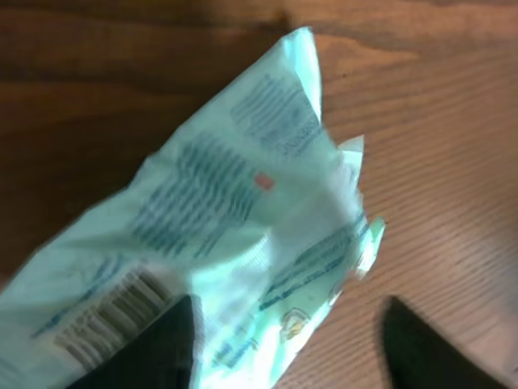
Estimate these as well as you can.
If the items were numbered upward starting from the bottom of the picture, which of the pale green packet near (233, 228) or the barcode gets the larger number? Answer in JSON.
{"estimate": "the pale green packet"}
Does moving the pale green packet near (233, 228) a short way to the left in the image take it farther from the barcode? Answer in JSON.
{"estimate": "no"}
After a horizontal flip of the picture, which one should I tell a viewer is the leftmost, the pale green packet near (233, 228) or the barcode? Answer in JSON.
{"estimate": "the pale green packet"}
